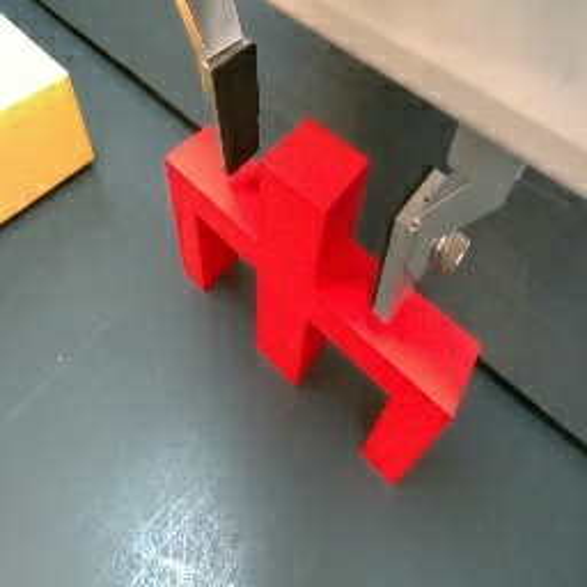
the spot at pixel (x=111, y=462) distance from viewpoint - 17 centimeters.
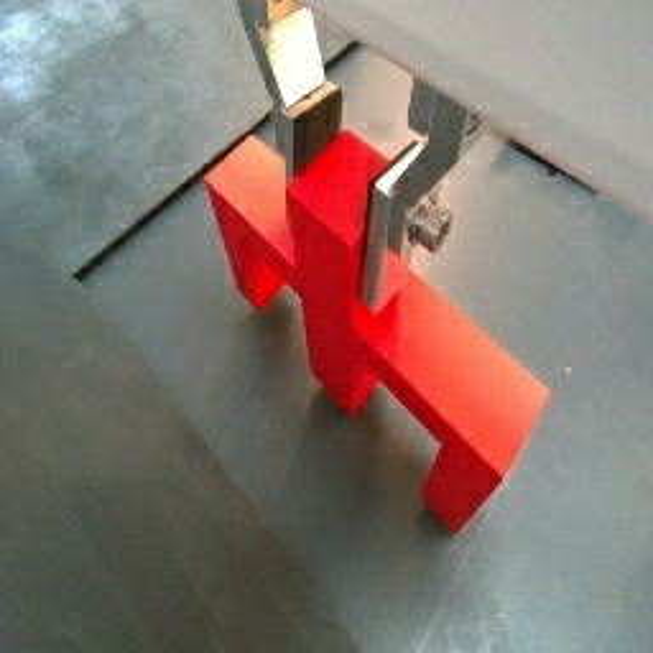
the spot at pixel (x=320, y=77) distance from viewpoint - 14 centimeters.
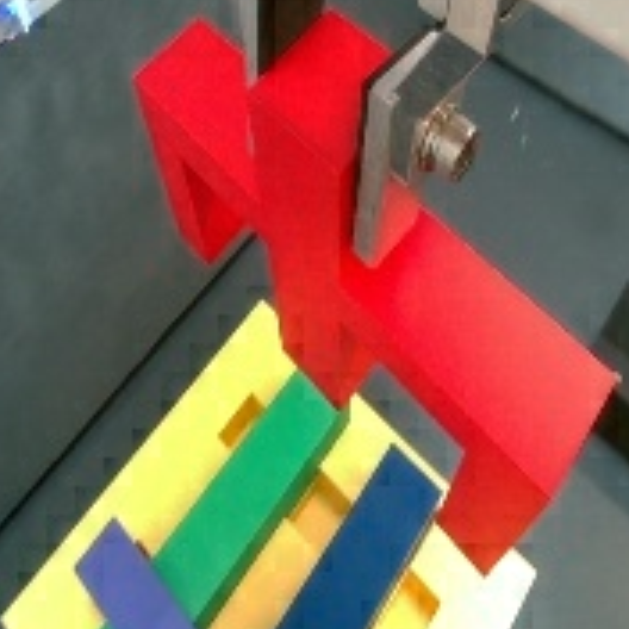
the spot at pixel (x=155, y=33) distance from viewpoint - 45 centimeters.
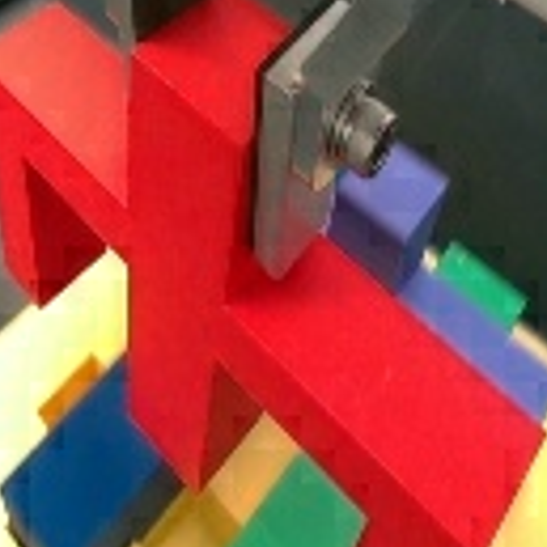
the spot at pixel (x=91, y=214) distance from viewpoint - 16 centimeters.
